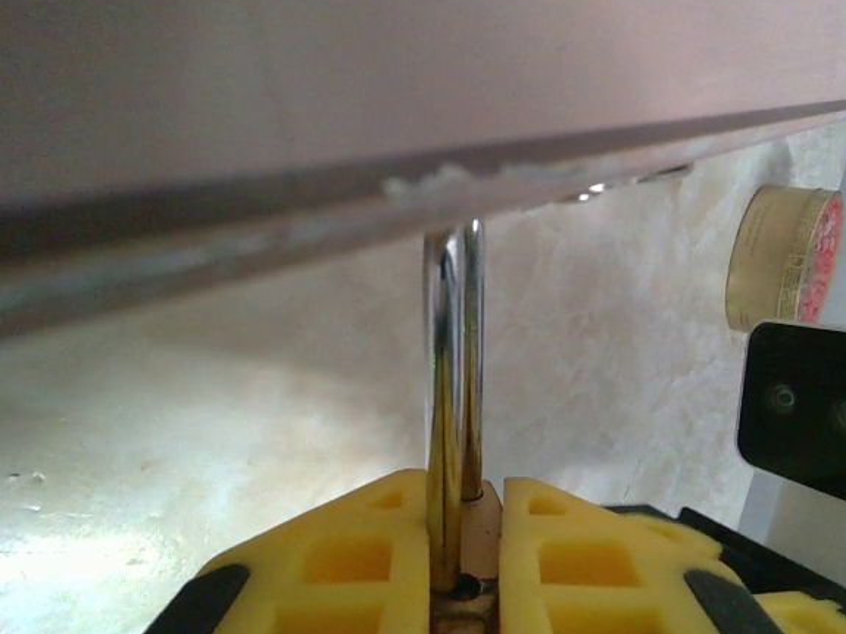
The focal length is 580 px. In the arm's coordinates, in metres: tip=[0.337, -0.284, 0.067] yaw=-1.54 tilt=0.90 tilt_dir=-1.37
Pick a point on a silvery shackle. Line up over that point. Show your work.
Silvery shackle: pixel (449, 362)
Spot straight below the gripper: (280, 403)
Error right in the image ≈ -0.015 m, after correcting for the viewing angle (in raw pixels, the point is right of the landing spot)
Error up in the image ≈ 0.033 m
Image right, in the arm's axes = (cos(yaw), sin(yaw)) = (cos(-1.54), sin(-1.54)) = (0.031, -1.000)
Image up, in the arm's axes = (-sin(yaw), cos(yaw)) = (1.000, 0.031)
Move = error right × image right + error up × image up = -0.015 × (0.031, -1.000) + 0.033 × (1.000, 0.031) = (0.033, 0.016) m
New position = tip + move = (0.337, -0.284) + (0.033, 0.016) = (0.370, -0.268) m
Distance to move = √(0.033² + 0.016²) = 0.037 m
Lined up already (within 0.02 m)? 0.037 ≥ 0.02, so no
